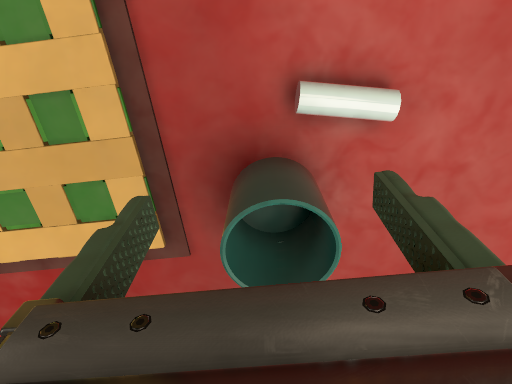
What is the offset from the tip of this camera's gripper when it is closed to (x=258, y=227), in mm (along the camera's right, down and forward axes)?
(0, 32, 165)

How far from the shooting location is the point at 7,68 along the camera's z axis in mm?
252

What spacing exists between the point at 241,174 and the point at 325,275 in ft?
0.373

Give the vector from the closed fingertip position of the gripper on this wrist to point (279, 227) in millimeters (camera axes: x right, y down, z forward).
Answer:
(21, 32, 165)

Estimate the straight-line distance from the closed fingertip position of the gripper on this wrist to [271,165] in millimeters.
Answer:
117

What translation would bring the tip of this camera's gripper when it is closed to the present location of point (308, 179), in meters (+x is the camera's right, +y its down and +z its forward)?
(0.041, -0.015, 0.106)

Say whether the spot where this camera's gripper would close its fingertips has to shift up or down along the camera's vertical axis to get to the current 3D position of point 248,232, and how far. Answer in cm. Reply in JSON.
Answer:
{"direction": "down", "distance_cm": 3.5}

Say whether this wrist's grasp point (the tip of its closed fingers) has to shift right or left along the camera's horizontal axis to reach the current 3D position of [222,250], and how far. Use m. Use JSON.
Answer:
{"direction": "left", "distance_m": 0.028}

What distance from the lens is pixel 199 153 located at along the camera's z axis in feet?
0.979

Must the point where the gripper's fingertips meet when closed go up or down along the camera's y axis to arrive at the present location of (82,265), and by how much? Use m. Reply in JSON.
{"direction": "down", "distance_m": 0.021}

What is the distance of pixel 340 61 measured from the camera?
10.34 inches

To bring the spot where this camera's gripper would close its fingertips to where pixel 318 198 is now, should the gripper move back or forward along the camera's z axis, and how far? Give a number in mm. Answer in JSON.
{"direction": "forward", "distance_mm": 79}

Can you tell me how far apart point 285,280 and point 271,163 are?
0.100m

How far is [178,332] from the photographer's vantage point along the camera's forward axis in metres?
0.067

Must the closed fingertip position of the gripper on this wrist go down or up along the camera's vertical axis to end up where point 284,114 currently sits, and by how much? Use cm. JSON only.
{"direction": "up", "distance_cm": 7.2}

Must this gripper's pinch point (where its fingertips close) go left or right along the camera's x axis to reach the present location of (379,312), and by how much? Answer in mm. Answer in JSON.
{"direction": "right", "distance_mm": 22}

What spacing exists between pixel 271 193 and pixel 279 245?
0.099 metres

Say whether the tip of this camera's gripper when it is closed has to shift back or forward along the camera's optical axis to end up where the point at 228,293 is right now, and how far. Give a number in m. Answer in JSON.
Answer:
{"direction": "back", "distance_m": 0.088}

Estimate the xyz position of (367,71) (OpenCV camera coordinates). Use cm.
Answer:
(9.2, -10.0, 26.6)

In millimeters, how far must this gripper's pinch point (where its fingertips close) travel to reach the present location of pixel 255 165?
127
